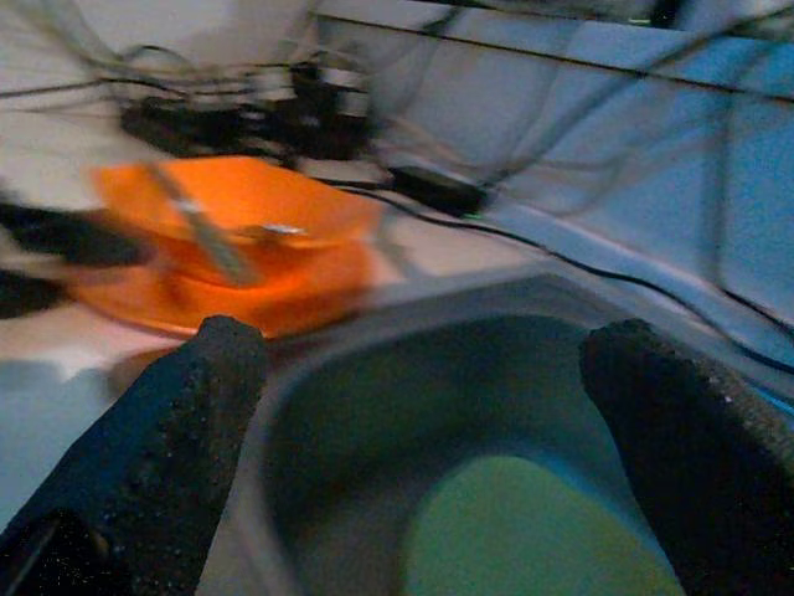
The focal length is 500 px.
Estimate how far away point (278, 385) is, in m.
0.29
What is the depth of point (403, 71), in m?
0.71
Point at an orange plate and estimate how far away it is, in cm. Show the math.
Position in the image: (324, 291)
Opposite edges: (100, 311), (368, 284)
Span in pixels = √((368 − 100)² + (311 − 284)²) = 269 px
Actual span ≈ 19.1 cm
Depth = focal length × actual span / span in pixels = 500 × 19.1 / 269 = 35.5 cm
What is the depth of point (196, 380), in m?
0.07
